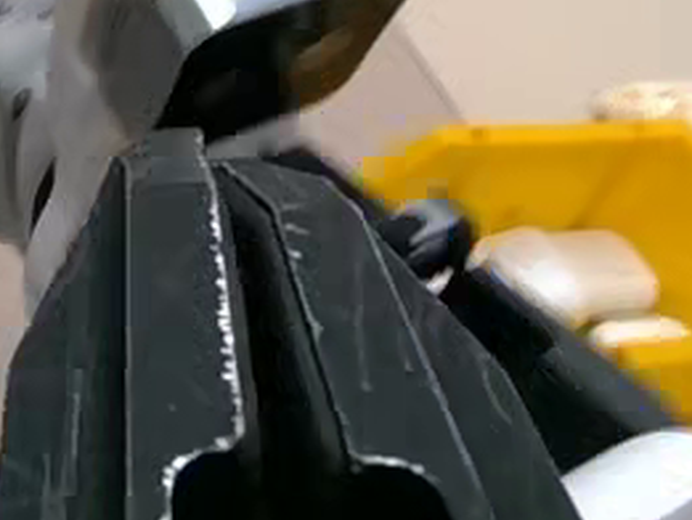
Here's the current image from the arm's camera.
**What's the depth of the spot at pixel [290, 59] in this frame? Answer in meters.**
0.159 meters

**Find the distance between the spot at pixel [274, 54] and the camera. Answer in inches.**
6.1 inches

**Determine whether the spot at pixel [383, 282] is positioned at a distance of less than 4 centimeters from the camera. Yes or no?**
no

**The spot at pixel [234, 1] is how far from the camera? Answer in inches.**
5.4 inches

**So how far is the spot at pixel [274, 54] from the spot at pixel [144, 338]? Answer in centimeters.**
9.6 centimeters

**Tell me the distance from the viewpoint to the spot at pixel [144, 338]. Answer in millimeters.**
64 millimeters

